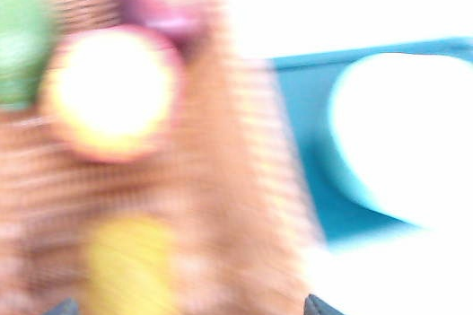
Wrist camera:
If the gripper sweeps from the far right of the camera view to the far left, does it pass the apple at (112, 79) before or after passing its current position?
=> after
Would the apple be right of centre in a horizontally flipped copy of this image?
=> yes
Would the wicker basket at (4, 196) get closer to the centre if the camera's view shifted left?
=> yes
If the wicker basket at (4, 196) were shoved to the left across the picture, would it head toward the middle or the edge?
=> the edge
